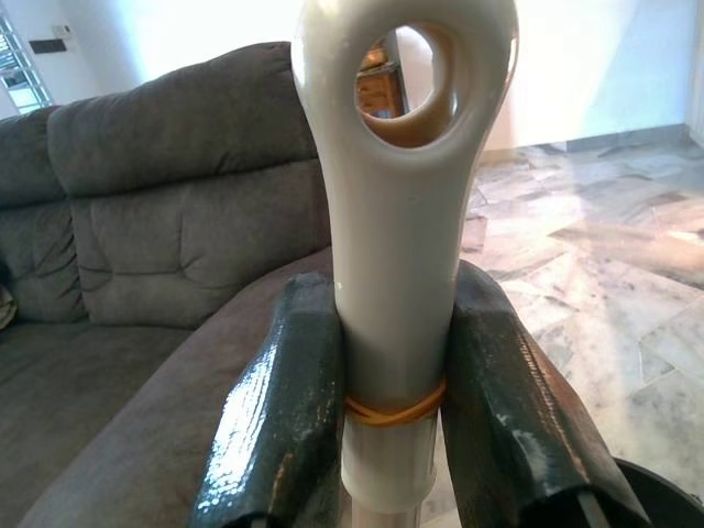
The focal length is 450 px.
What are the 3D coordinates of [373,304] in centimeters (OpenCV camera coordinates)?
(0.3, 0.6, 6.9)

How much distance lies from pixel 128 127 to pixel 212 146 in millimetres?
188

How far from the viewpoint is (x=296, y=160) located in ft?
2.762

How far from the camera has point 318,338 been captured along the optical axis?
0.219 feet

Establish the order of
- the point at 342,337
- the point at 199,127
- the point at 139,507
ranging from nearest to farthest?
the point at 342,337, the point at 139,507, the point at 199,127

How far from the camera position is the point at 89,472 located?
0.499 m

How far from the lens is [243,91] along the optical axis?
32.32 inches

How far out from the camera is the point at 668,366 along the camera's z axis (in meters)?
1.078

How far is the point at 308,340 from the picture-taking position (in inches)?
2.60

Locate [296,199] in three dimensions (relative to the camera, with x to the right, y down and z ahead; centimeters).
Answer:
(-10.5, -12.0, 83.7)

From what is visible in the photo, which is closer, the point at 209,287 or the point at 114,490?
the point at 114,490

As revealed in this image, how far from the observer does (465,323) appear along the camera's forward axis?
2.86 inches

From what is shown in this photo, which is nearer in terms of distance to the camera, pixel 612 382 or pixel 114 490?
pixel 114 490

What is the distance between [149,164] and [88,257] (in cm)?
32.2

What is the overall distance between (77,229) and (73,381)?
39.0cm

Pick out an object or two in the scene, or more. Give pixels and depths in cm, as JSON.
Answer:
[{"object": "cream broom handle", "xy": [402, 220], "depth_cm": 6.2}]

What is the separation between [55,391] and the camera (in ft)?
2.786

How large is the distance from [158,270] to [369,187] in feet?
3.228
